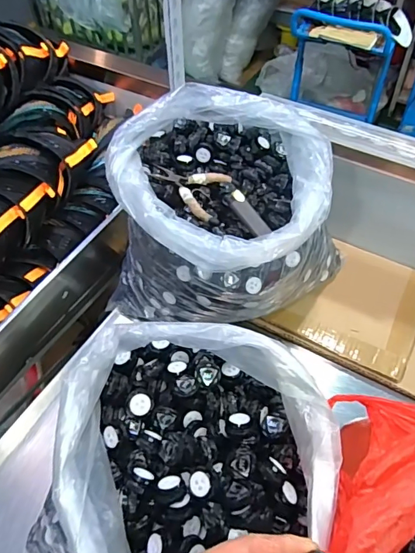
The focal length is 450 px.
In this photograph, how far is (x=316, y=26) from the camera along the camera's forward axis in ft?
5.72

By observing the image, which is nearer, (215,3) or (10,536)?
(10,536)

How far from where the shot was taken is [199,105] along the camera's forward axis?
587 mm

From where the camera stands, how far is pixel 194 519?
0.41m

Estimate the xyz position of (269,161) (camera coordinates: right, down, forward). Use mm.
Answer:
(84, -156, 597)

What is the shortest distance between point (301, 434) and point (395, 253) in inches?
16.80

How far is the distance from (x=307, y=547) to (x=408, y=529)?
0.15m

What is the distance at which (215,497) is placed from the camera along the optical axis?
0.40m

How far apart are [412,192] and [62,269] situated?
50.5cm

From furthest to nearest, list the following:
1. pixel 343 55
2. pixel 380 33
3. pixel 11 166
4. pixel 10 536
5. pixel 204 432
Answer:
1. pixel 343 55
2. pixel 380 33
3. pixel 11 166
4. pixel 10 536
5. pixel 204 432

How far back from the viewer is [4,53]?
2.152 ft

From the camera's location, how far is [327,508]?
37.8 cm

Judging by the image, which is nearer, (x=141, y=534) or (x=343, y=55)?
(x=141, y=534)

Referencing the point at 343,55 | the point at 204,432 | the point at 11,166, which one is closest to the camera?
the point at 204,432

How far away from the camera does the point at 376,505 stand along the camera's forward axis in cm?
36.8

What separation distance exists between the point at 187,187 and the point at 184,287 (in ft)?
0.43

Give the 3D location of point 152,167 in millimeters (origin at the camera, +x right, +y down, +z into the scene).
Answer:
(-73, -145, 593)

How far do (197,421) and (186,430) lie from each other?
0.057ft

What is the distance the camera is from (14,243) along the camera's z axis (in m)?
0.58

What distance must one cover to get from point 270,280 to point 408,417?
20.9 centimetres

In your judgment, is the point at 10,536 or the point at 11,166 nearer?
the point at 10,536

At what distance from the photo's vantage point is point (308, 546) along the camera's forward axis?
0.964ft

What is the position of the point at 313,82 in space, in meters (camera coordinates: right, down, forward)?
(0.555, -1.015, 2.293)
